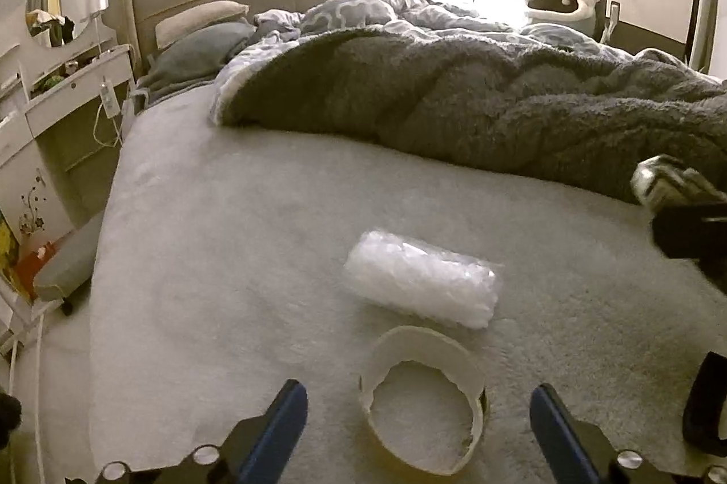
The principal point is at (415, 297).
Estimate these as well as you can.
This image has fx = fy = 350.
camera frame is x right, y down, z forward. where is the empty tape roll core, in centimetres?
0.4, 4.1, 13.1
